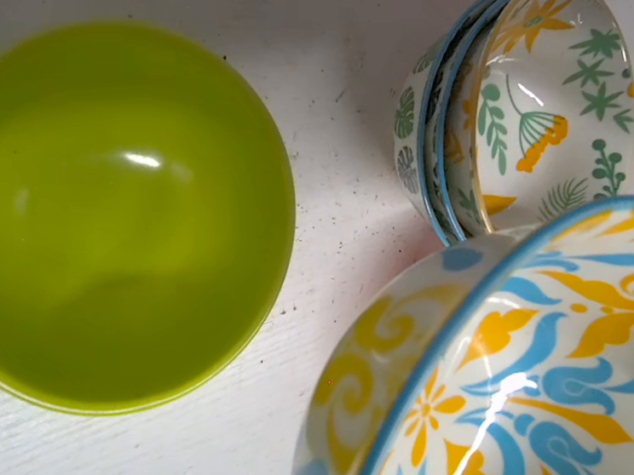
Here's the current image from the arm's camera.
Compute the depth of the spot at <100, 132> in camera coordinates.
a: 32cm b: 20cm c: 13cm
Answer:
b: 20cm
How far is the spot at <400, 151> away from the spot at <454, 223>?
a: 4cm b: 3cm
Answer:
a: 4cm
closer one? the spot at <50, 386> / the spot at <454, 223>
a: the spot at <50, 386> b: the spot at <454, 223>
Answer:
a: the spot at <50, 386>
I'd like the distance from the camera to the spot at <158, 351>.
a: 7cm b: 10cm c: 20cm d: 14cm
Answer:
c: 20cm
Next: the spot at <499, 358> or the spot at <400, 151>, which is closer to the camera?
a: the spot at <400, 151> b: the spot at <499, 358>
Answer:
b: the spot at <499, 358>
